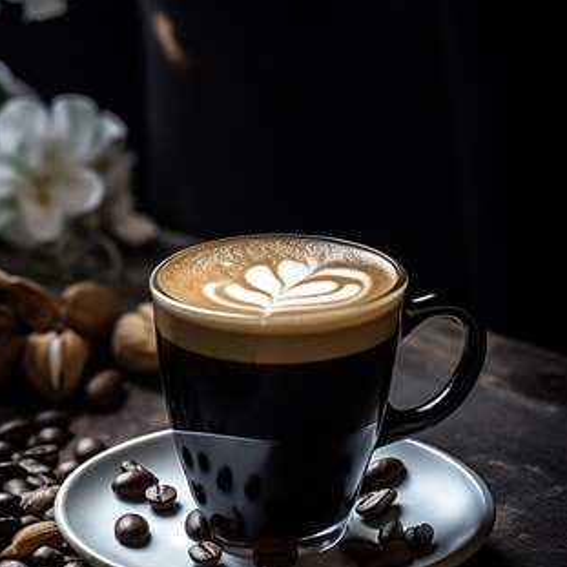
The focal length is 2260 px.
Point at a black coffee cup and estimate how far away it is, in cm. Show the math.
Pixel: (292, 378)
Edge pixels: (245, 546), (329, 239)
Size in pixels = sqrt((329 - 245)^2 + (546 - 239)^2) = 318 px
True size: about 9.8 cm
Depth = focal length * true size / size in pixels = 2260 * 9.8 / 318 = 69.6 cm
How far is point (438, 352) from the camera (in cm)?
90.0
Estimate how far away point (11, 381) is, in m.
0.889
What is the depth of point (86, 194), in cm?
99.7
